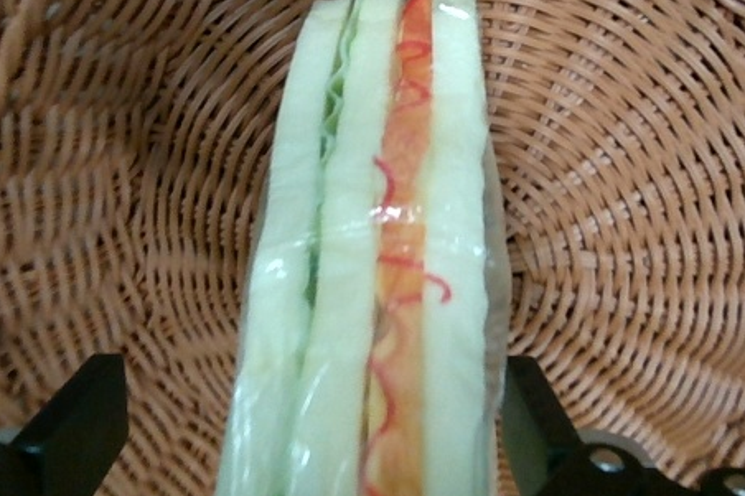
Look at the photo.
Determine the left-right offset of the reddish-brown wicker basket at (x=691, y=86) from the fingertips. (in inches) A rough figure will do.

Maybe 4 inches to the right.

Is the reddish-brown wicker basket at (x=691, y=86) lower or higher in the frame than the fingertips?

The reddish-brown wicker basket at (x=691, y=86) is higher in the frame.

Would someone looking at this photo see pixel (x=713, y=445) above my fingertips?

No.

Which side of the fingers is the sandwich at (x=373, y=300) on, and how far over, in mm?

Close to 13 millimetres to the right.

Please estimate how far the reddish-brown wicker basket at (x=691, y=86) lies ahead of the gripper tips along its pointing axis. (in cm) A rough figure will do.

3 centimetres from the fingertips.

